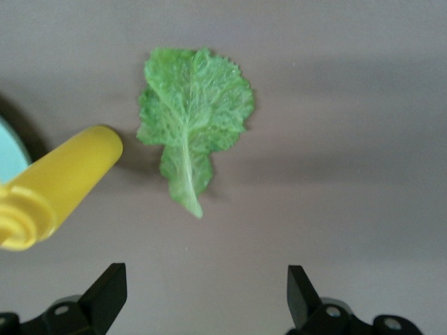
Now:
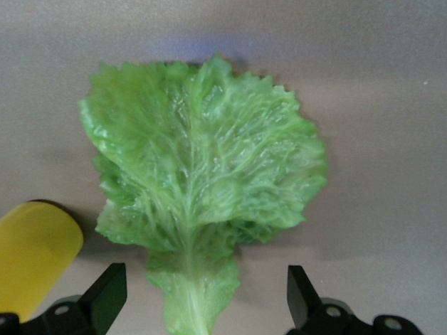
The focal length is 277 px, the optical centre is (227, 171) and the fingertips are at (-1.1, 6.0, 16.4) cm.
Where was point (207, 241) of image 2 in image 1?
[195, 145]
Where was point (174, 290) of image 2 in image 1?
[176, 172]
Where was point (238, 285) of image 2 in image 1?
[211, 177]
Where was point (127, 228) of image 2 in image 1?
[153, 136]
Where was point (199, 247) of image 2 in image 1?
[191, 147]
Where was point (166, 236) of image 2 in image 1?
[175, 137]
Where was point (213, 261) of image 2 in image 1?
[198, 158]
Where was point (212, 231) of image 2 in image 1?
[198, 140]
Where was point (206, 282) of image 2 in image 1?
[193, 169]
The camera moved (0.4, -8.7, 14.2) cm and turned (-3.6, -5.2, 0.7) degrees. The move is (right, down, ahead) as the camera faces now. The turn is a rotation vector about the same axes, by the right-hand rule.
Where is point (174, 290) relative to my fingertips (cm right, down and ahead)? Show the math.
Match in image 1: (176, 172)
Lens distortion: small
Without the rotation = (176, 172) rotated by (3.6, 5.2, -0.7) degrees = (201, 155)
Shift in y = 155 − 290 = -135 px
Pixels from centre = 155 − 171 = -16 px
Depth = (focal length × move down − pixels from centre × move ahead) ÷ shift = (277 × (-8.7) − (-16) × 14.2) ÷ (-135) = (-2409.9 − (-227.2)) ÷ (-135) = -2182.7 ÷ (-135) = 16.2 cm
Right of the camera = (x − centre x) × depth ÷ focal length = (174 − 227) × 16.2 ÷ 277 = -3.1 cm
Down from the camera = (y − centre y) × depth ÷ focal length = (290 − 171) × 16.2 ÷ 277 = 7.0 cm
Offset = (right, down, depth) − fingertips = (-3.1, 7.0, 16.2) − (-1.1, 6.0, 16.4) = (-2.0, 1.0, -0.2) cm
If I closed now, would that point be between the fingertips? maybe
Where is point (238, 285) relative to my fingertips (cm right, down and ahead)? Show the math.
Match in image 1: (211, 177)
Lens distortion: small
Without the rotation = (211, 177) rotated by (3.6, 5.2, -0.7) degrees = (236, 160)
Shift in y = 160 − 285 = -125 px
Pixels from centre = 160 − 171 = -11 px
Depth = (focal length × move down − pixels from centre × move ahead) ÷ shift = (277 × (-8.7) − (-11) × 14.2) ÷ (-125) = (-2409.9 − (-156.2)) ÷ (-125) = -2253.7 ÷ (-125) = 18.0 cm
Right of the camera = (x − centre x) × depth ÷ focal length = (238 − 227) × 18.0 ÷ 277 = 0.7 cm
Down from the camera = (y − centre y) × depth ÷ focal length = (285 − 171) × 18.0 ÷ 277 = 7.4 cm
Offset = (right, down, depth) − fingertips = (0.7, 7.4, 18.0) − (-1.1, 6.0, 16.4) = (1.8, 1.4, 1.6) cm
If I closed now, would that point be between the fingertips? maybe
